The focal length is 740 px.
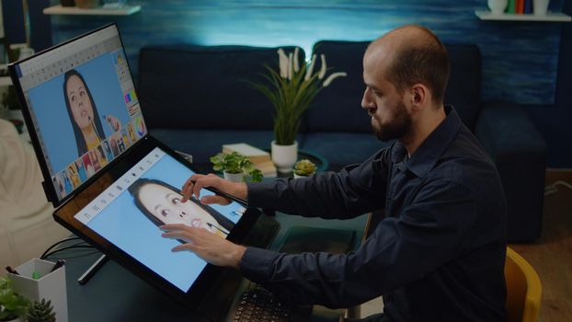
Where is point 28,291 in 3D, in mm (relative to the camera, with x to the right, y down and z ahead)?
(-510, 258, 1473)

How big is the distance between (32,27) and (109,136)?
332 cm

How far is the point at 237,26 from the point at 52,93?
2.96 m

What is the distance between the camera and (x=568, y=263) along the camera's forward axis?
11.6ft

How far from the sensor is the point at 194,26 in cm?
455

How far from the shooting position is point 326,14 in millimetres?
4406

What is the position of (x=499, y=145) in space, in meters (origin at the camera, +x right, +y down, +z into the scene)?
(1.02, -0.07, 3.54)

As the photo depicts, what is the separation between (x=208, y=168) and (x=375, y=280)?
2183mm

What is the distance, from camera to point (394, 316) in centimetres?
175

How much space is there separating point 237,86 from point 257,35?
17.7 inches

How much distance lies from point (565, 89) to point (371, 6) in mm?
1245

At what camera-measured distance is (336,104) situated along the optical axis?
13.7ft

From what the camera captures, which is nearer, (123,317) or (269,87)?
(123,317)

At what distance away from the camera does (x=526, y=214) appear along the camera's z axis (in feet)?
11.8

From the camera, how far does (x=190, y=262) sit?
5.61 ft

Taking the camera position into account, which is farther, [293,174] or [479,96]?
[479,96]

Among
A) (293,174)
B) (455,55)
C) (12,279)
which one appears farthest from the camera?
(455,55)

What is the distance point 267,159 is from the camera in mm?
2887

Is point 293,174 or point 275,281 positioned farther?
point 293,174

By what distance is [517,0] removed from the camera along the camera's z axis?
4078 mm

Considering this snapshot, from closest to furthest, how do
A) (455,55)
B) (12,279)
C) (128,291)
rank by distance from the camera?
(12,279) → (128,291) → (455,55)

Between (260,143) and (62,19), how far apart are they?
169 cm

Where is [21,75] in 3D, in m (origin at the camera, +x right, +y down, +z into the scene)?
(-0.55, -0.18, 1.54)
